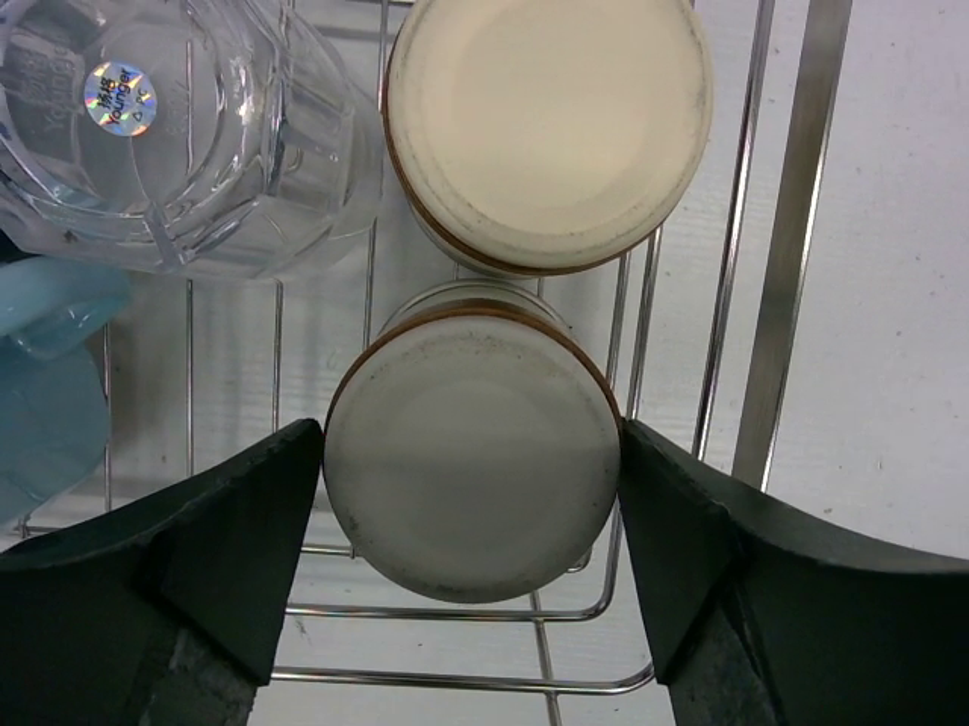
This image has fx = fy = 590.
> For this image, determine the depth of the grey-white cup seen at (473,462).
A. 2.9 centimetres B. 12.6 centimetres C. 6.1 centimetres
B
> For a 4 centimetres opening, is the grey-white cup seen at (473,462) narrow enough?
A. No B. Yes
A
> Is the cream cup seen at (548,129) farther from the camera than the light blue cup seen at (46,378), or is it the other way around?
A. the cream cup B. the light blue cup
B
